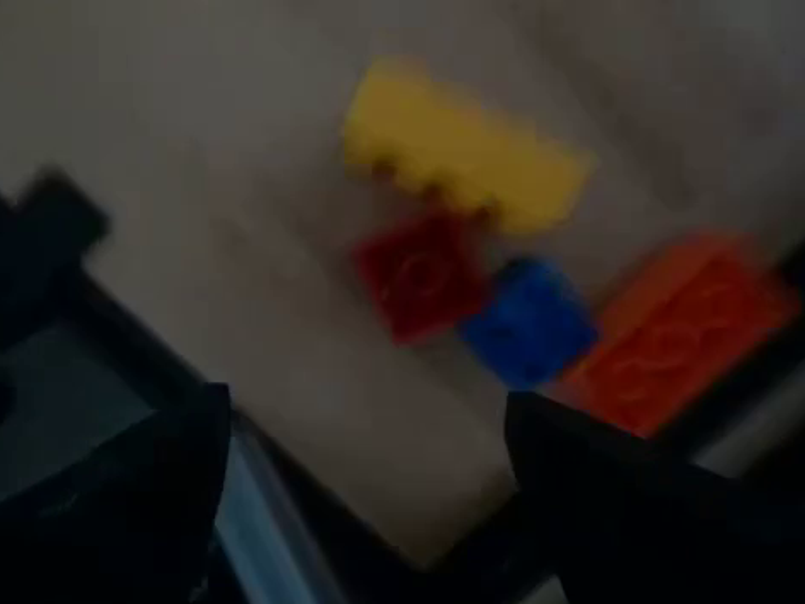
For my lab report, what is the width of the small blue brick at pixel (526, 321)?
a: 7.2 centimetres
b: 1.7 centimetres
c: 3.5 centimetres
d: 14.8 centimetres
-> c
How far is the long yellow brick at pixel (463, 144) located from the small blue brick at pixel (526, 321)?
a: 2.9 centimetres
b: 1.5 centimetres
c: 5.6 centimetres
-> c
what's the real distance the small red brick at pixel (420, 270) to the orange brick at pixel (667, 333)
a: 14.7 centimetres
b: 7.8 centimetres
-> b
